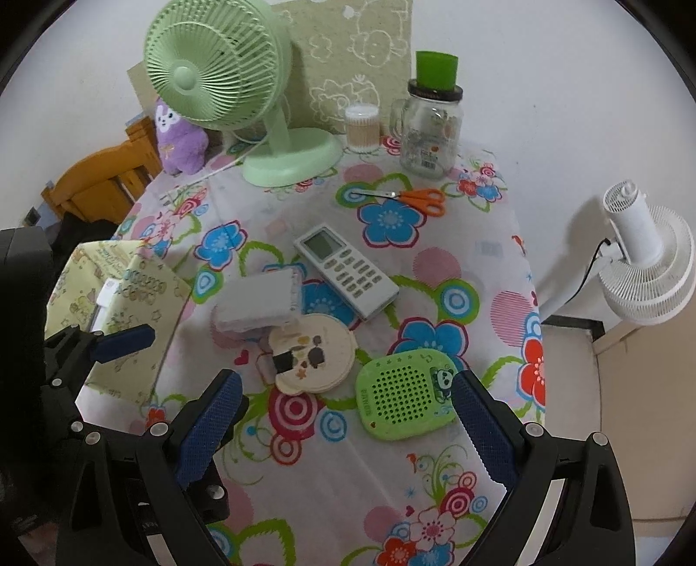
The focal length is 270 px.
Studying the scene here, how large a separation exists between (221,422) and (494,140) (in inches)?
21.94

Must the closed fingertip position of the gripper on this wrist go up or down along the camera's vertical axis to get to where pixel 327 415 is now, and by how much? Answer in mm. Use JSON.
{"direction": "down", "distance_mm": 63}

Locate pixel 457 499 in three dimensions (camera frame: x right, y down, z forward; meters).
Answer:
(0.093, 0.168, 0.163)

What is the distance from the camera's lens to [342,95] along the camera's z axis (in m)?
0.373

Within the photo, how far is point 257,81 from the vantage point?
20.0 centimetres

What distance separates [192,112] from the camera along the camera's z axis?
23.3 cm

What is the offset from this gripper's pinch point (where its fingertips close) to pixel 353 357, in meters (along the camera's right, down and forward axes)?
(0.005, 0.015, 0.098)

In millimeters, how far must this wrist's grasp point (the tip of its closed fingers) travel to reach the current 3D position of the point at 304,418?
112

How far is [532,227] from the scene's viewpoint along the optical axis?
53.3 centimetres

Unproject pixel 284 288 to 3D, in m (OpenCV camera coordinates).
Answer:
(-0.055, -0.008, 0.235)

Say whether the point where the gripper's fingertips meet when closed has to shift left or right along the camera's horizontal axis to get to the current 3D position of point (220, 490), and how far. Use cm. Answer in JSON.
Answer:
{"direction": "left", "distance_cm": 5.2}

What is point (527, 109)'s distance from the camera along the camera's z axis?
11.83 inches

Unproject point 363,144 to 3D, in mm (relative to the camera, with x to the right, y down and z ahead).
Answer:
(28, -250, 387)

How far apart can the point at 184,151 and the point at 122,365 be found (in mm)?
411

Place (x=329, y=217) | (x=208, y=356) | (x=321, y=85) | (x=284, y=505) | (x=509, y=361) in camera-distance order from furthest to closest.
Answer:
(x=321, y=85)
(x=329, y=217)
(x=208, y=356)
(x=509, y=361)
(x=284, y=505)

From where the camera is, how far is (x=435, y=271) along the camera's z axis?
0.894 feet

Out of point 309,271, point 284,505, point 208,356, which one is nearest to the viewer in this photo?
point 284,505

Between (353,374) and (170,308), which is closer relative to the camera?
(353,374)

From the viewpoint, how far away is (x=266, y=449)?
19.9cm

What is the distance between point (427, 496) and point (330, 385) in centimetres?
12.9

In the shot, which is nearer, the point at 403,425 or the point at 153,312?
the point at 403,425

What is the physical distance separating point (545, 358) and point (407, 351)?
105.9 centimetres

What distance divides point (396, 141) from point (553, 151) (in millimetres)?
323

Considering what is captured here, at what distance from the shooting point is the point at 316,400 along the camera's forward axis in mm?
219

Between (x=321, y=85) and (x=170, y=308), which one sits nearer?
(x=170, y=308)

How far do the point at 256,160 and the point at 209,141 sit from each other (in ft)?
0.719

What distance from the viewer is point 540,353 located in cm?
21.6
